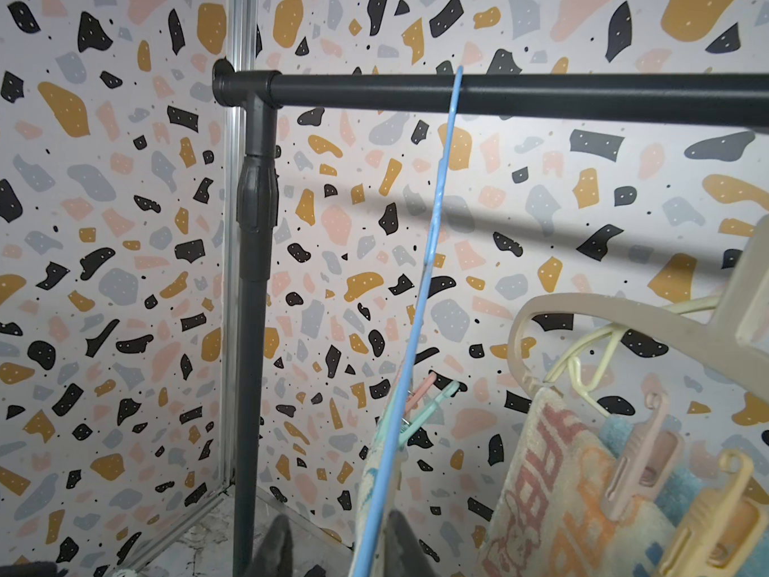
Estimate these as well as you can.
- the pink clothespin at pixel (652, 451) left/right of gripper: right
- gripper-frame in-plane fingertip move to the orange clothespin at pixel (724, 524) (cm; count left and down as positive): (-16.8, 6.2)
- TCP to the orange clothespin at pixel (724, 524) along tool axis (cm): 4.9
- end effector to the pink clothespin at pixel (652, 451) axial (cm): 10.5
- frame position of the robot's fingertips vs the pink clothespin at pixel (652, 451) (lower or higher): lower
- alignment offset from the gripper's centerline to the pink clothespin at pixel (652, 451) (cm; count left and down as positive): (-18.4, 7.8)
